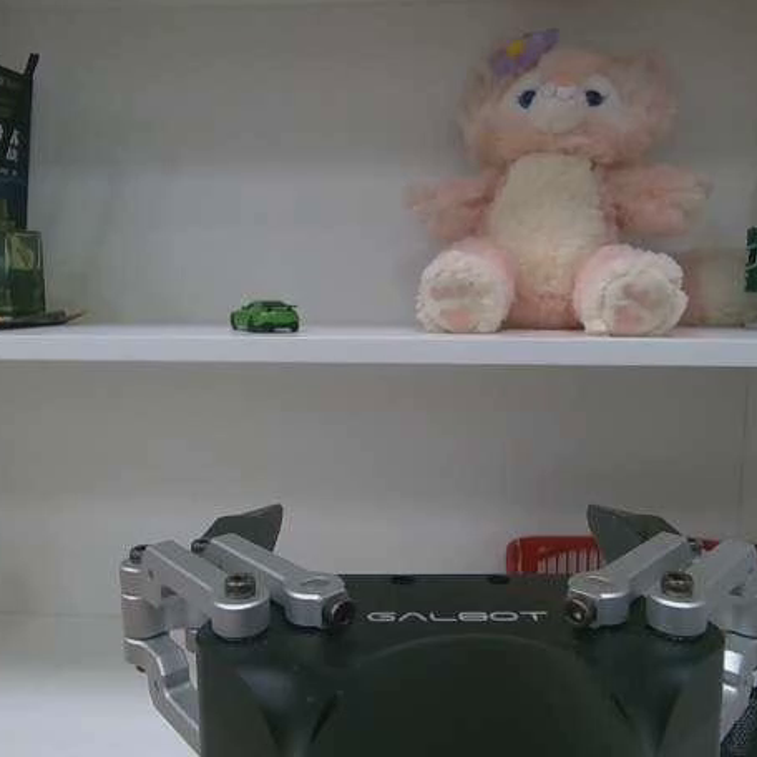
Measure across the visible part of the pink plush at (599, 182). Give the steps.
True size ≈ 20.9 cm
Edge pixels: (454, 180), (704, 184)
Size in pixels = √((704 − 454)² + (184 − 180)²) = 250 px
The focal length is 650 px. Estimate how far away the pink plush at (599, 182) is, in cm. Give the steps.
Distance from the camera = focal length × true size ÷ size in pixels = 650 × 20.9 ÷ 250 = 54.3 cm
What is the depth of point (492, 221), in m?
0.563
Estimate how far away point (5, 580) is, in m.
0.761
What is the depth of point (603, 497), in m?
0.703
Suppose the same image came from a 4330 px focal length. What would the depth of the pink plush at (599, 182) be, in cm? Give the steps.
Distance from the camera = focal length × true size ÷ size in pixels = 4330 × 20.9 ÷ 250 = 362.0 cm
